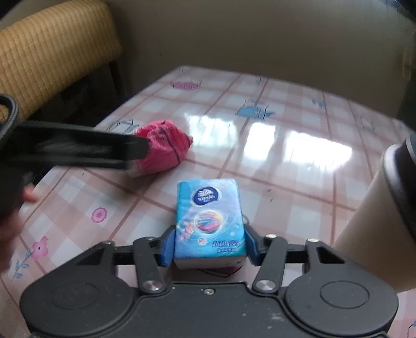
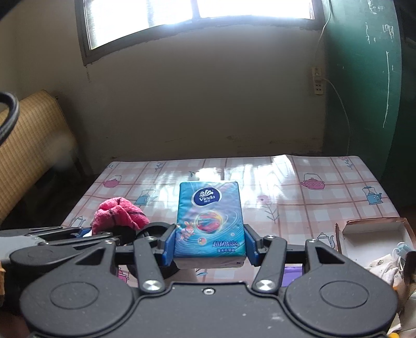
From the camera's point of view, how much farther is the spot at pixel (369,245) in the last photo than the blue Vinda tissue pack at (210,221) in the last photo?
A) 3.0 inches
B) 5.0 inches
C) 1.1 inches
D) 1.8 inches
B)

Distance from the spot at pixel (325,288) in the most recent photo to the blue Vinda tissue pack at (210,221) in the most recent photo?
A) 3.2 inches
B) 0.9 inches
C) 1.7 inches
A)

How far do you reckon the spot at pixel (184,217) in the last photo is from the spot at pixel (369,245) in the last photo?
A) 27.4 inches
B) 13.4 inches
B)

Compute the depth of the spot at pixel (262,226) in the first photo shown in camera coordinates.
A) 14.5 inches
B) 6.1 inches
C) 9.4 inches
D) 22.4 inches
B)

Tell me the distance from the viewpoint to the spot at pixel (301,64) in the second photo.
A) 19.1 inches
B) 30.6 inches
B)

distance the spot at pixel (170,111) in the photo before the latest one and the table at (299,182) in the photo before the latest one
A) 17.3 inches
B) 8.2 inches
B)

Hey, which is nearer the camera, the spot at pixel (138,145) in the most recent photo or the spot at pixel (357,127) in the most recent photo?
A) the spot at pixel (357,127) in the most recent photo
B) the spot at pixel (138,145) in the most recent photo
A)

